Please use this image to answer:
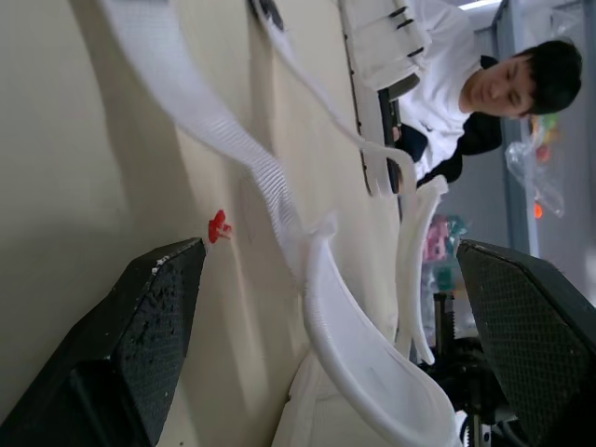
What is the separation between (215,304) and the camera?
102mm

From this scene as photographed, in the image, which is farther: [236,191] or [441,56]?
[441,56]

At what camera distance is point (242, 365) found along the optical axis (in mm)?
111

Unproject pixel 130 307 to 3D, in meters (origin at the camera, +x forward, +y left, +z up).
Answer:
(0.062, 0.029, -0.014)

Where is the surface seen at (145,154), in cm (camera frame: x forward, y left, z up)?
(8.5, 3.6, 1.6)

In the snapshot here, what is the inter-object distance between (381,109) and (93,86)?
1.065 ft

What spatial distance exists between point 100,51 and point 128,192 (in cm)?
2.9

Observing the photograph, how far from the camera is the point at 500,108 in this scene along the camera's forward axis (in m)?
1.003

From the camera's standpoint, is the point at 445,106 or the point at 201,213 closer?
the point at 201,213

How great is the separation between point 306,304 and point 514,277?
0.163 ft

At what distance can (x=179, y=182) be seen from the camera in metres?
0.095

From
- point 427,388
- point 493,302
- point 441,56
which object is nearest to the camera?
point 493,302

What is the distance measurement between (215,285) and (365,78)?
29.8cm

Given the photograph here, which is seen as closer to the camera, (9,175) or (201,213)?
(9,175)

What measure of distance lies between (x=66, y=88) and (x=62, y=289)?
0.038 meters

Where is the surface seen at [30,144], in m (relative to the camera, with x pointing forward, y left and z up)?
(0.062, 0.046, 0.013)

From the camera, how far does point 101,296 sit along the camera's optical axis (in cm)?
6.7

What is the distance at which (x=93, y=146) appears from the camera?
0.073 metres

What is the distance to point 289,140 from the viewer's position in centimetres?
17.7

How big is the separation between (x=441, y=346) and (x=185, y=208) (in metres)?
0.228

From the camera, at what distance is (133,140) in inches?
3.26

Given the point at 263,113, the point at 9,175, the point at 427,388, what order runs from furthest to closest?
the point at 263,113 → the point at 427,388 → the point at 9,175

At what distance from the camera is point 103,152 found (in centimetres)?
7.5
